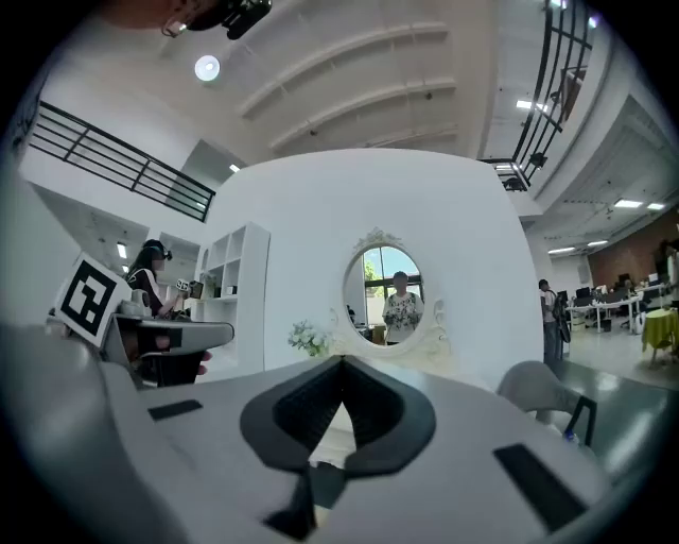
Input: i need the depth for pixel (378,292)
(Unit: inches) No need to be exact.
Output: 35in, roughly.
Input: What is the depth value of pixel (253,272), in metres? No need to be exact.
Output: Roughly 1.19m from the viewpoint.
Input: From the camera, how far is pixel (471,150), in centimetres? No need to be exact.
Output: Depth: 303cm.
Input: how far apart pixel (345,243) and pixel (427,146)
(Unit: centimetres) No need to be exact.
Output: Around 522cm, point to point.
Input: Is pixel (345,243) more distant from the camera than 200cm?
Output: no
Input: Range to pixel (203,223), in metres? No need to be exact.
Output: 2.28m from the camera.
